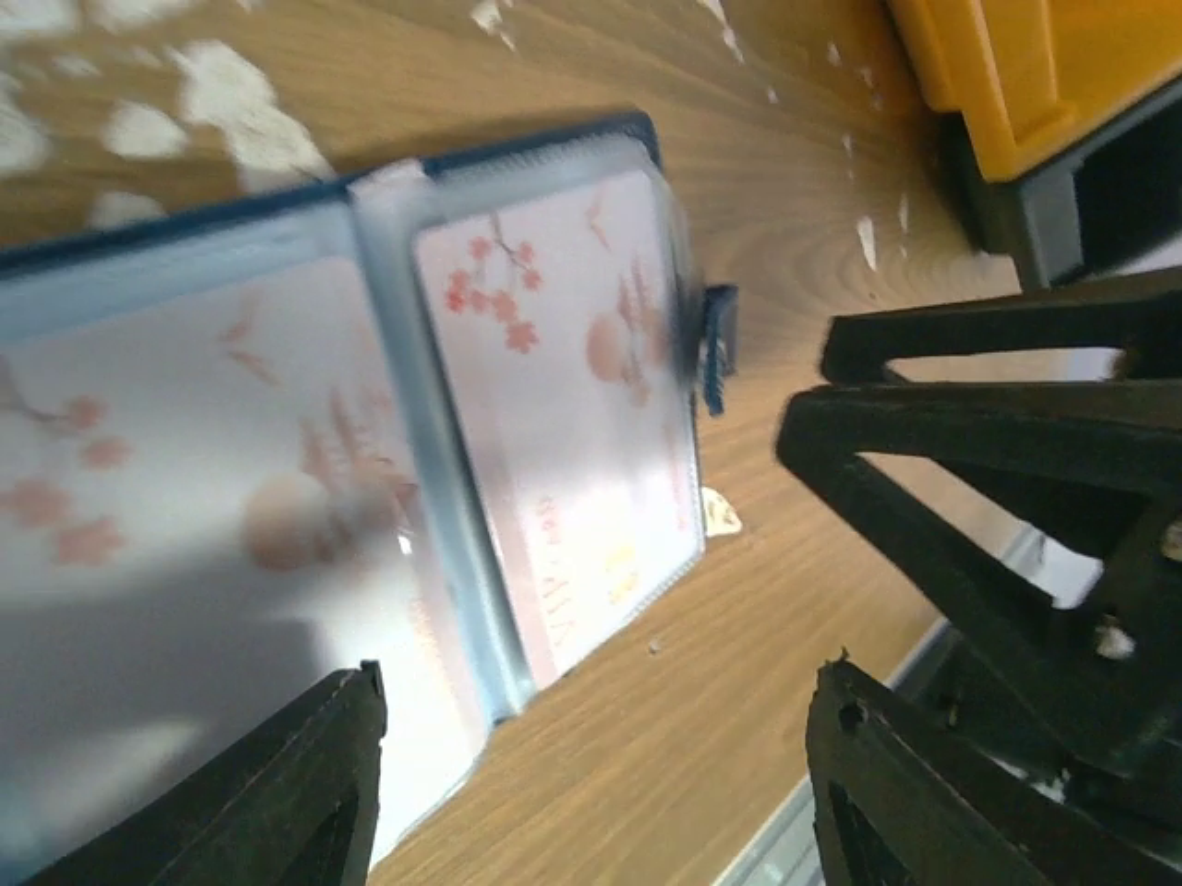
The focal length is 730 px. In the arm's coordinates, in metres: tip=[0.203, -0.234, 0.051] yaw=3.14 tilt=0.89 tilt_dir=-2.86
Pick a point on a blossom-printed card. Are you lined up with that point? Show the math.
Blossom-printed card: at (551, 296)
Spot straight below the gripper: (444, 639)
Error right in the picture ≈ 0.027 m
Error up in the picture ≈ 0.053 m
Picture right, in the arm's axes = (cos(yaw), sin(yaw)) = (cos(3.14), sin(3.14)) = (-1.000, 0.002)
Picture up, in the arm's axes = (-sin(yaw), cos(yaw)) = (-0.002, -1.000)
Move = error right × picture right + error up × picture up = 0.027 × (-1.000, 0.002) + 0.053 × (-0.002, -1.000) = (-0.027, -0.053) m
Goal = tip + move = (0.203, -0.234) + (-0.027, -0.053) = (0.176, -0.287) m
Length of the move = √((-0.027)² + (-0.053)²) = 0.059 m
Lined up (within 0.02 m)? 0.059 ≥ 0.02, so no
